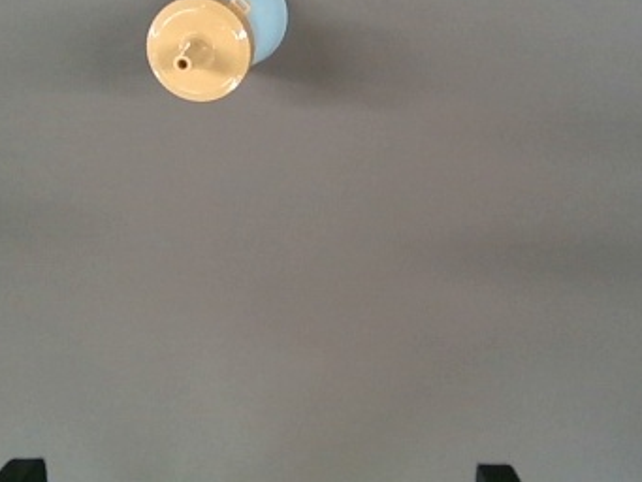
Report the depth value at pixel 426,110.
Answer: 0.534 m
What's the camera depth reading for pixel 290,179?
Answer: 0.558 m
Of pixel 418,168 and pixel 157,385, which one is farther from the camera?
Answer: pixel 157,385
Which sits further from the lens, pixel 296,49 or pixel 185,313?
Answer: pixel 185,313
Where along the depth axis is pixel 164,177, counting from the camera?
Answer: 0.560 m
How far is pixel 418,168 from pixel 426,110?
Answer: 0.045 m
